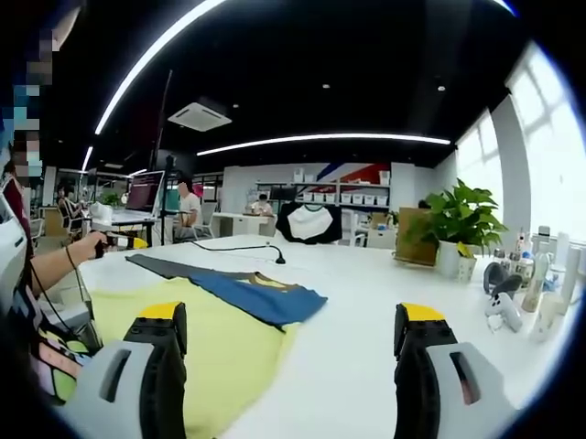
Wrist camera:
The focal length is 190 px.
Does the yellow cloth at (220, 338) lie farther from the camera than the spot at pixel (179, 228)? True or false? false
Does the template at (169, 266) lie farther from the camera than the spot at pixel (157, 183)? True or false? false
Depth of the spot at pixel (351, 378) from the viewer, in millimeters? 167 mm
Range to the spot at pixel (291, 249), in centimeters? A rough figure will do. 99 cm
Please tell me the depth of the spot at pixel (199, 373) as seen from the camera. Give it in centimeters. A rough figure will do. 15 cm
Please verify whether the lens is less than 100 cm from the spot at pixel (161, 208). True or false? false
